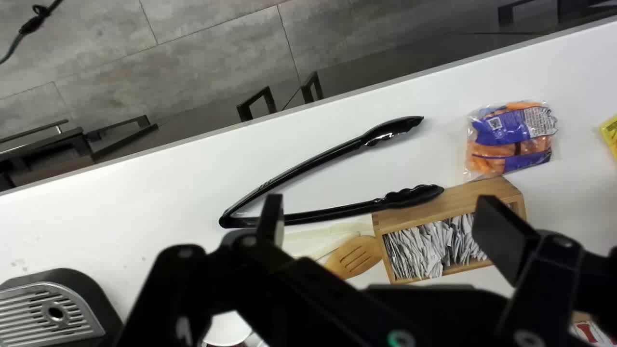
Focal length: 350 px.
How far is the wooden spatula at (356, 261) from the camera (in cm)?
50.1
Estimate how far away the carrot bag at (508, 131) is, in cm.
42.8
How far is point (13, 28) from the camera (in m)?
1.266
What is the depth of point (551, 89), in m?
0.416
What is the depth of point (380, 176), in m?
0.475
